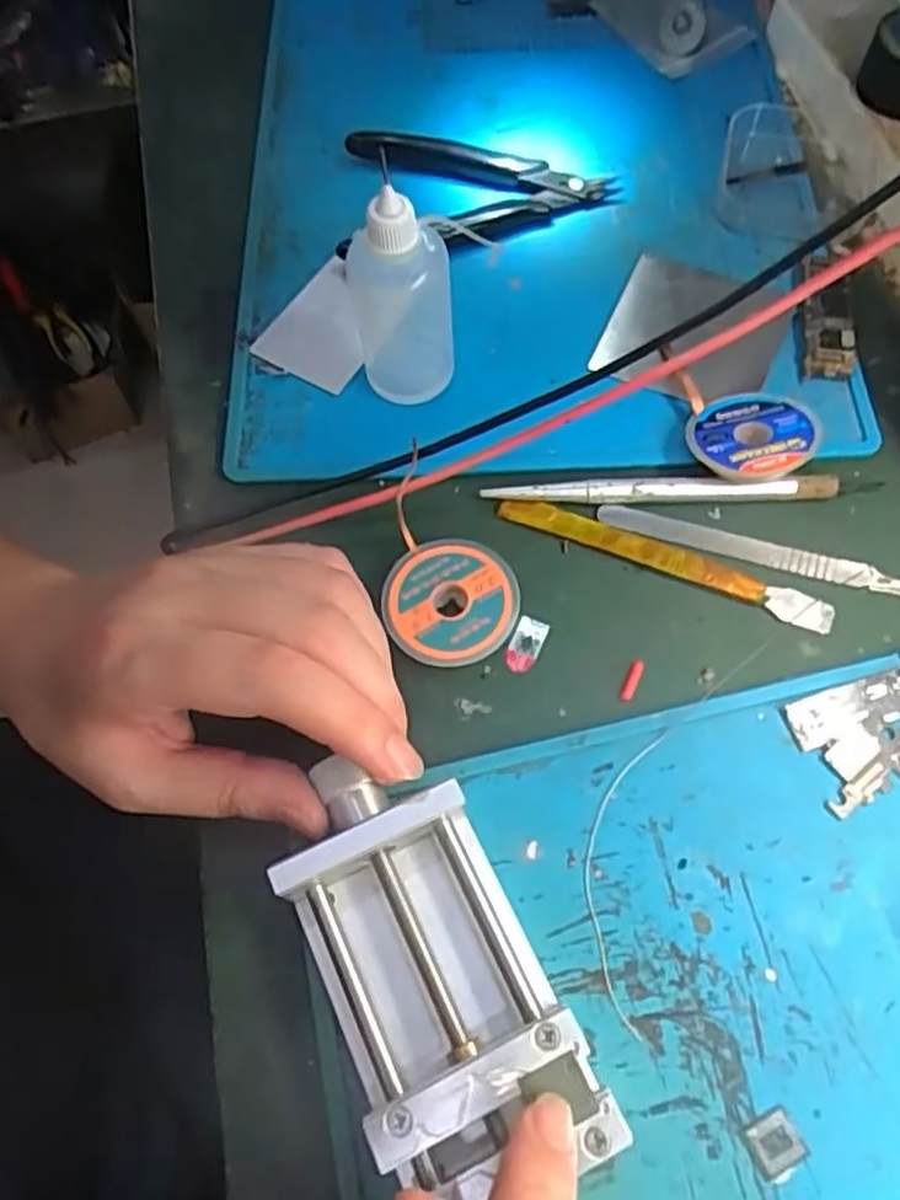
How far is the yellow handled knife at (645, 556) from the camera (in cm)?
28.6
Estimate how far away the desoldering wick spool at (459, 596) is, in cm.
27.8
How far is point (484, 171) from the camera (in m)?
0.349
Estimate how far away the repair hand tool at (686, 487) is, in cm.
29.5
